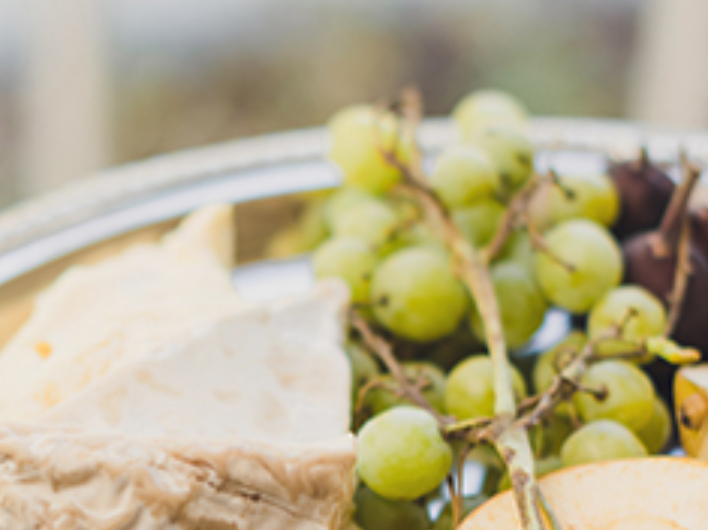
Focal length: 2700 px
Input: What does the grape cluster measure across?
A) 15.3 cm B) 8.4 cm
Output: B) 8.4 cm
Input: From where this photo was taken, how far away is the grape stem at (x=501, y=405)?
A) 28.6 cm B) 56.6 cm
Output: B) 56.6 cm
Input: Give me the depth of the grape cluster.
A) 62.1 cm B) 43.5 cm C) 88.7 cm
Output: A) 62.1 cm
